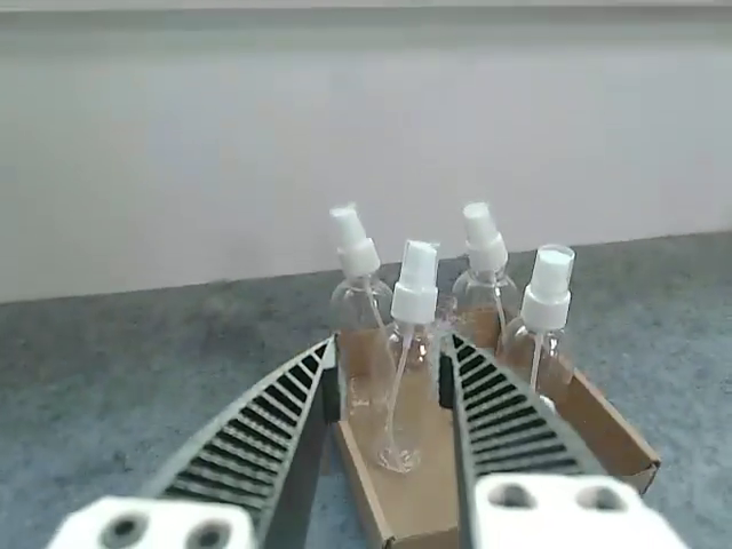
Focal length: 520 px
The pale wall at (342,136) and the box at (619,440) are 12.2 inches apart.
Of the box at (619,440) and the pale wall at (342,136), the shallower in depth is the box.
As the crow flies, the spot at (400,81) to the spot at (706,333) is 12.8 inches.
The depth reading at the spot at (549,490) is 3.0 inches.
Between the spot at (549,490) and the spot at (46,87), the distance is 17.3 inches.
